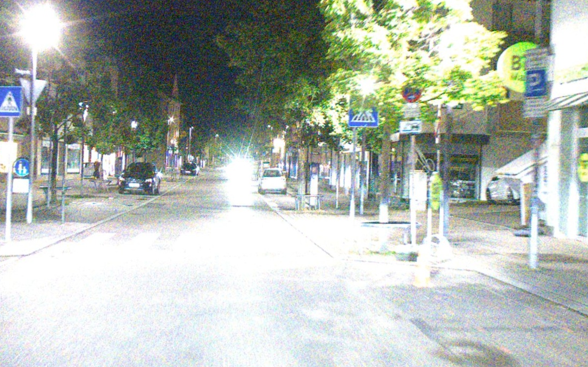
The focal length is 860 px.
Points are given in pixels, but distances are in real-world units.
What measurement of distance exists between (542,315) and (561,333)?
1.11 meters

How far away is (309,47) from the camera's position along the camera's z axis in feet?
117

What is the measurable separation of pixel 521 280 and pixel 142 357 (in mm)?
6920

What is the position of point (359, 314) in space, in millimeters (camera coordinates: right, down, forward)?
(722, 1381, 9564)

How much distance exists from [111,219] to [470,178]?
22156mm

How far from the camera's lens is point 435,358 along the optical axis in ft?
24.1

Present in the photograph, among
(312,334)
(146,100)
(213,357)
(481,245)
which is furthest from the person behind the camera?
(146,100)

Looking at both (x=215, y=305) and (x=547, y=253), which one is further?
(x=547, y=253)

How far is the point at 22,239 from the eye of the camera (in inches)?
715

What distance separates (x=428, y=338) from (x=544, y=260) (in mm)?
7398

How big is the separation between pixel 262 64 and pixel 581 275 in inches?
833

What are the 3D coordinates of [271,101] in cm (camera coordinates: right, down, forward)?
(-84, -291, 3171)

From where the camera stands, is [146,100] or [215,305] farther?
[146,100]

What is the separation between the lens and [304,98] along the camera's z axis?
3113 centimetres

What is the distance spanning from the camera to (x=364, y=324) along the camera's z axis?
29.2ft

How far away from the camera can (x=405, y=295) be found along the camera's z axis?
36.2 feet

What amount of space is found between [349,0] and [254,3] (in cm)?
1793

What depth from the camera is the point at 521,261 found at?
14842 mm

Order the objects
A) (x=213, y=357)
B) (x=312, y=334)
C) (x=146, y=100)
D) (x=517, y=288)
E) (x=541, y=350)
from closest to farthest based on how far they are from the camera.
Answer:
(x=213, y=357) < (x=541, y=350) < (x=312, y=334) < (x=517, y=288) < (x=146, y=100)

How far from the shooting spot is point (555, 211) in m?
19.9

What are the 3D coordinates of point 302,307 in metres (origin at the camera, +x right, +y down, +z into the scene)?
(0.09, 1.35, 9.82)

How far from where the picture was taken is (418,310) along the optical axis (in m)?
9.87
